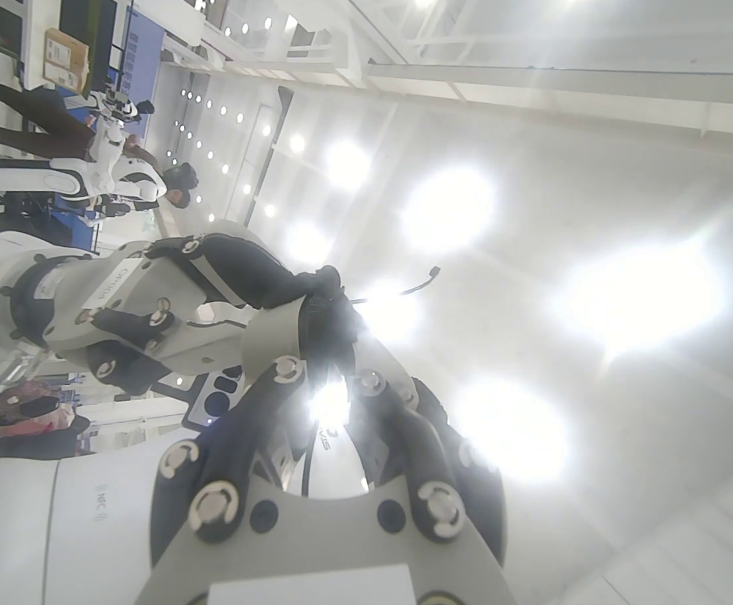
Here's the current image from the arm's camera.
- what depth is the spot at pixel (72, 436) at
(A) 0.46 m
(B) 0.80 m
(C) 2.39 m
(D) 1.38 m
- (C) 2.39 m
- What is the depth value of the spot at pixel (490, 190)?
(A) 4.02 m
(B) 1.93 m
(C) 17.40 m
(D) 8.36 m
- (A) 4.02 m
- please estimate depth for the spot at pixel (631, 518)
(A) 3.63 m
(B) 5.73 m
- (A) 3.63 m
- For my depth test, please say which of the spot at pixel (530, 481) and the spot at pixel (662, 44) is the farther object.
(A) the spot at pixel (662, 44)
(B) the spot at pixel (530, 481)
- (B) the spot at pixel (530, 481)
- closer one? the spot at pixel (685, 481) / the spot at pixel (123, 459)
(A) the spot at pixel (685, 481)
(B) the spot at pixel (123, 459)
- (B) the spot at pixel (123, 459)
